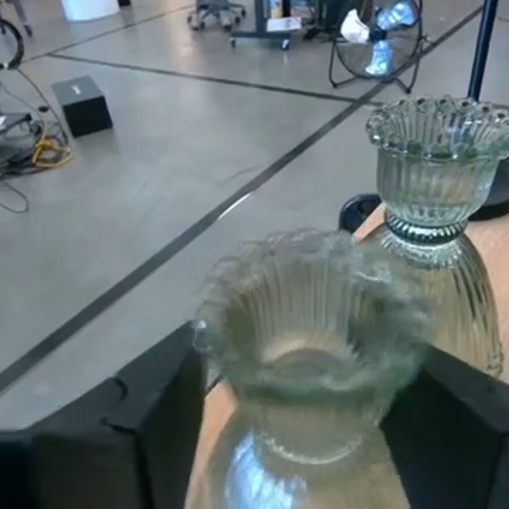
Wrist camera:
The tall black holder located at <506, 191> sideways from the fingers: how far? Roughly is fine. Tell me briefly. From here, 13 cm to the right.
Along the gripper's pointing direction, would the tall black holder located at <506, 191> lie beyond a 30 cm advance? no
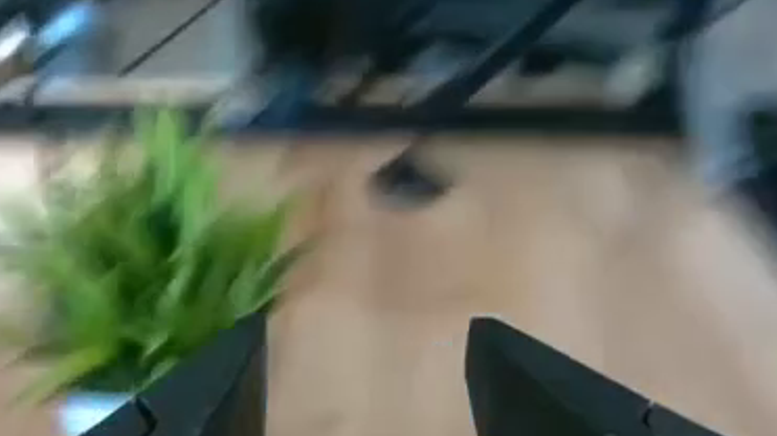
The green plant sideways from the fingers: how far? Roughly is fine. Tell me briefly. From here, 7 cm to the left.
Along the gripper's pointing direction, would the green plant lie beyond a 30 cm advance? no
